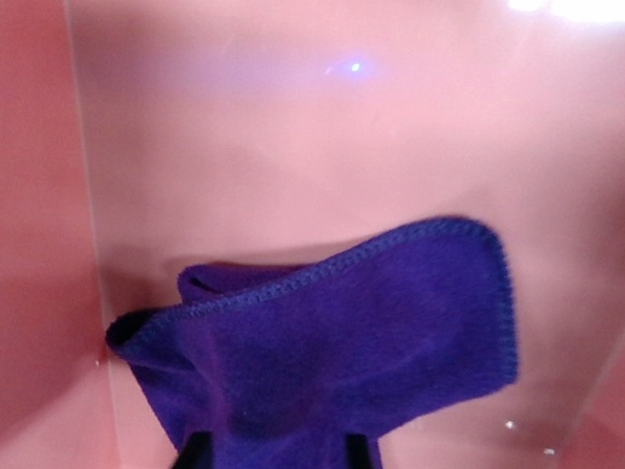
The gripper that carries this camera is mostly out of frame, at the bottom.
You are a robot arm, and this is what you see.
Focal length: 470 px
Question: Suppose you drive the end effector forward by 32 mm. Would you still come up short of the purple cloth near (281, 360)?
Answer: nope

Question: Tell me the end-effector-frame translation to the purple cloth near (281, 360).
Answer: 1 mm to the left; 32 mm up; 13 mm forward

